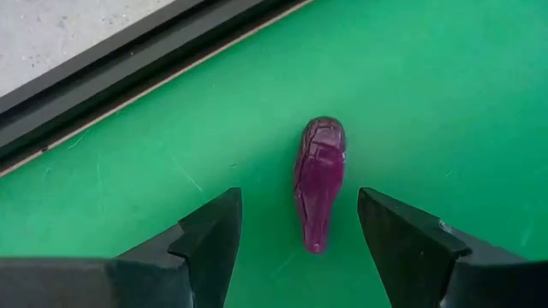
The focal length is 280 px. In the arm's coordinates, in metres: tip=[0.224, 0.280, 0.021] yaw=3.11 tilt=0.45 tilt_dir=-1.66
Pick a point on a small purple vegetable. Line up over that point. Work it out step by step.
Small purple vegetable: at (320, 158)
Where the gripper would land: (299, 203)
Error right in the picture ≈ 0.008 m
Error up in the picture ≈ 0.018 m
Picture right, in the arm's axes = (cos(yaw), sin(yaw)) = (cos(3.11), sin(3.11)) = (-1.000, 0.032)
Picture up, in the arm's axes = (-sin(yaw), cos(yaw)) = (-0.032, -1.000)
Move = error right × picture right + error up × picture up = 0.008 × (-1.000, 0.032) + 0.018 × (-0.032, -1.000) = (-0.009, -0.018) m
New position = tip + move = (0.224, 0.280) + (-0.009, -0.018) = (0.215, 0.262) m
Length of the move = √((-0.009)² + (-0.018)²) = 0.02012 m
Lined up to begin with (within 0.02 m)? 0.02012 ≥ 0.02, so no
